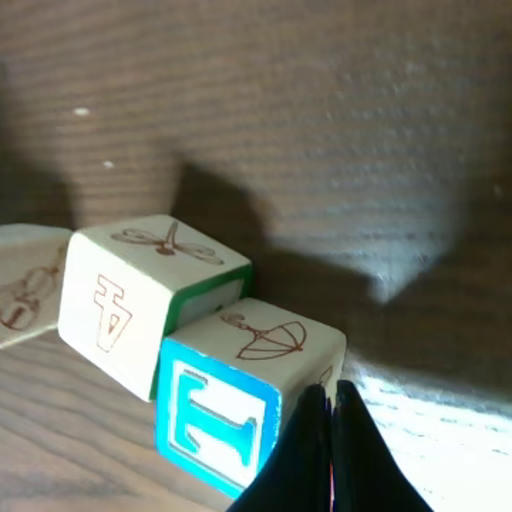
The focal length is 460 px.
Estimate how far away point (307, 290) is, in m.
0.112
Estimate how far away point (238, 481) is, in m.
0.092
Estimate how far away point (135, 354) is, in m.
0.100
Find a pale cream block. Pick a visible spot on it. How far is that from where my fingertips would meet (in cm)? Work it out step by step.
Where the fingertips would meet: pixel (322, 423), depth ≈ 9.5 cm
Pale cream block: pixel (154, 275), depth ≈ 9.7 cm
Ahead = object depth - fingertip depth = 9.7 - 9.5 = 0.2 cm
Right of the fingertips ≈ -3.5 cm
Down from the fingertips ≈ -3.0 cm
Total distance = sqrt(ahead^2 + right^2 + down^2) = sqrt(0.2^2 + (-3.5)^2 + (-3.0)^2) = 4.6 cm
